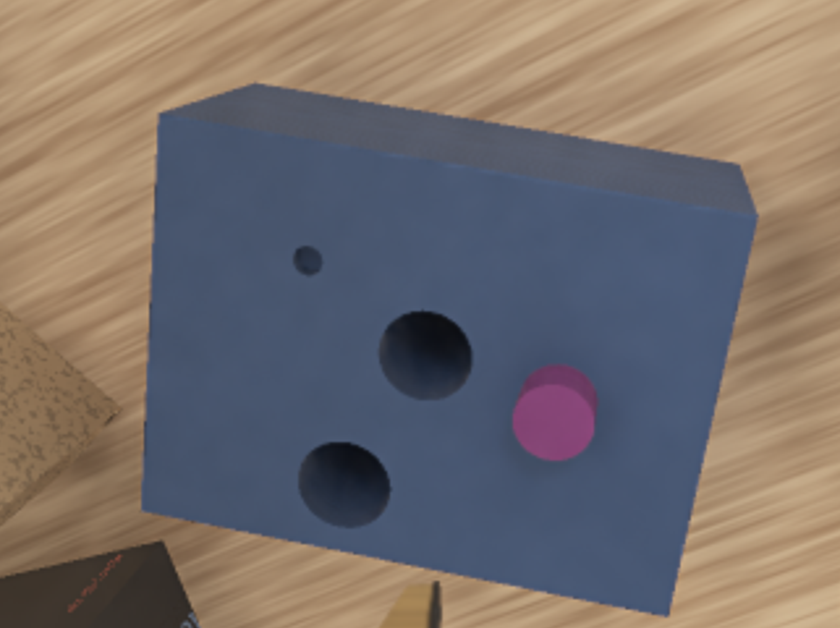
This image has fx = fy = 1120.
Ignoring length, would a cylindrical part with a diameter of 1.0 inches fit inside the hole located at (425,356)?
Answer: no
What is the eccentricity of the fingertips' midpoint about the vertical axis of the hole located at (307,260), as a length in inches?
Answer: 2.3 inches
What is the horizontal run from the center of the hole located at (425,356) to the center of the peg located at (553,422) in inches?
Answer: 0.9 inches
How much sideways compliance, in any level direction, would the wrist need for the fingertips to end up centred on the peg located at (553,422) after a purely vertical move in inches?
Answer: 0.7 inches
